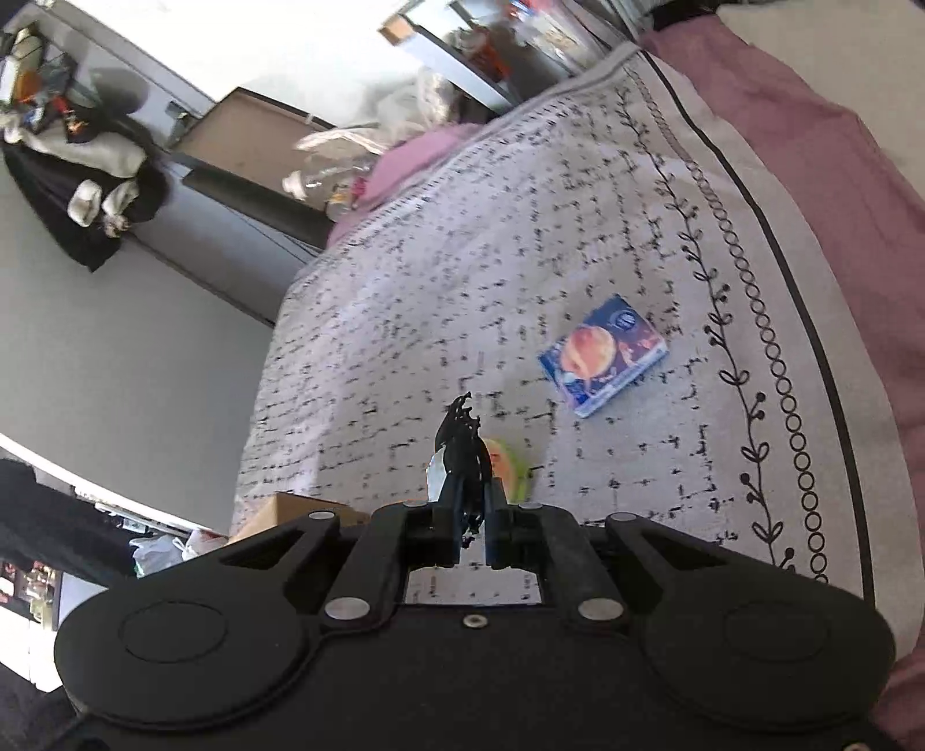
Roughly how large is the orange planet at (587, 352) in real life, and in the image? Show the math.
Physical size ≈ 3.5 cm
Endpoints: (576, 376), (600, 327)
Size in the image = √((600 - 576)² + (376 - 327)²) = 55 px
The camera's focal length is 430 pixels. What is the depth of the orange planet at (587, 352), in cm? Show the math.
Distance from the camera = focal length · physical size / size in the image = 430 · 3.5 / 55 = 27.4 cm
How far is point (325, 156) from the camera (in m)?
0.795
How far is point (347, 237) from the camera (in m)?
0.663
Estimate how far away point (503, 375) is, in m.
0.324
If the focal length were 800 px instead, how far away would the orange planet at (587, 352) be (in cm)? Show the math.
Distance from the camera = focal length · physical size / size in the image = 800 · 3.5 / 55 = 50.9 cm
